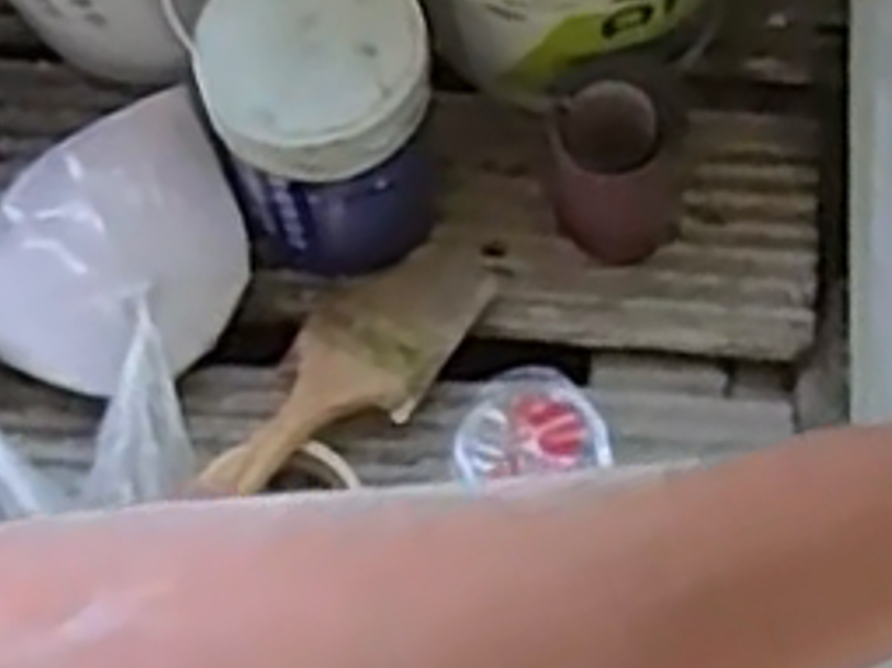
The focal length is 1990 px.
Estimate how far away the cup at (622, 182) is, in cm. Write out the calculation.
Endpoints: (615, 74), (615, 267)
Real size: about 10.0 cm
Apparent size = 267 - 74 = 193 px
Depth = focal length * real size / apparent size = 1990 * 10.0 / 193 = 103.1 cm
